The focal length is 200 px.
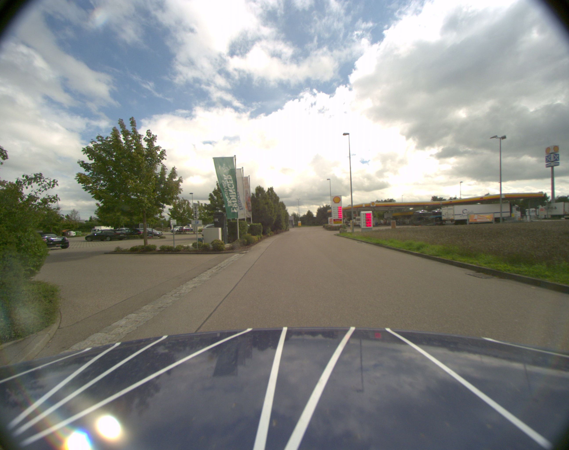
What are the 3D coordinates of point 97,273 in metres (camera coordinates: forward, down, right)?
(7.53, 1.73, -7.10)

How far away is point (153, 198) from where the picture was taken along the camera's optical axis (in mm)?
11649

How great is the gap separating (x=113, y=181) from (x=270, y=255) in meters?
10.6

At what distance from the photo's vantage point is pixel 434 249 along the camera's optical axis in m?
8.91

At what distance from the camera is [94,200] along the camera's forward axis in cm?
1174

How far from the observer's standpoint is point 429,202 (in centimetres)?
5045

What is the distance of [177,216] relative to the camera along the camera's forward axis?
139 feet

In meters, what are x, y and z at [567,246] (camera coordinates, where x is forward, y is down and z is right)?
(6.22, 0.59, 8.78)

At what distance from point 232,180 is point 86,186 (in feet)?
27.3

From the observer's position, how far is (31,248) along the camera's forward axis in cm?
338

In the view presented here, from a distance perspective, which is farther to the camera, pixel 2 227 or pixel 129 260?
pixel 129 260

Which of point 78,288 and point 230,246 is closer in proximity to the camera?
point 78,288

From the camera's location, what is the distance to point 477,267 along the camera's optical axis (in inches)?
243

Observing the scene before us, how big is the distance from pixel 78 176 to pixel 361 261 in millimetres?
15548

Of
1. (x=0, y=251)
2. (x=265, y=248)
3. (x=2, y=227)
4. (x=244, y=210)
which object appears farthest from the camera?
(x=244, y=210)

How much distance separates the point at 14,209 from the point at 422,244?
13.3 m

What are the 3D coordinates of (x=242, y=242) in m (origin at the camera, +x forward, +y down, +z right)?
(13.40, 1.00, -2.92)

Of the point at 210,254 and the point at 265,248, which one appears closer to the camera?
the point at 210,254

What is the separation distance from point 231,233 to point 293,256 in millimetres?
7885

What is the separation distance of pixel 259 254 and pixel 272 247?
2942 mm

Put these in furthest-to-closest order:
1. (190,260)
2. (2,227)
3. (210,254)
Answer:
1. (210,254)
2. (190,260)
3. (2,227)

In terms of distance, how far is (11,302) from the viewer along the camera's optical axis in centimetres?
252

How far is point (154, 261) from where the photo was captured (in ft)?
32.4
